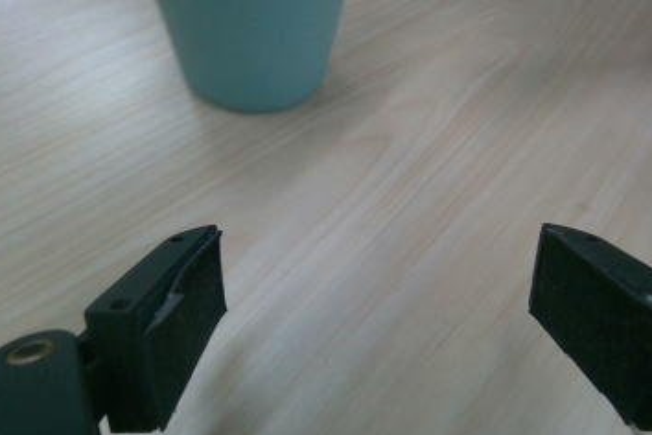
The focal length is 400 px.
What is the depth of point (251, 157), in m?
0.17
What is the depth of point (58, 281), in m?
0.13
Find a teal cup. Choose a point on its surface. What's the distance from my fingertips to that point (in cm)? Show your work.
Where the fingertips would meet: at (373, 247), depth ≈ 11.4 cm
Teal cup: at (253, 45), depth ≈ 15.0 cm
Forward = object depth - fingertip depth = 15.0 - 11.4 = 3.6 cm
Right of the fingertips ≈ -4.2 cm
Down from the fingertips ≈ -7.4 cm
Distance = √(forward² + right² + down²) = √(3.6² + (-4.2)² + (-7.4)²) = 9.2 cm
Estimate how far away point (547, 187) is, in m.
0.19
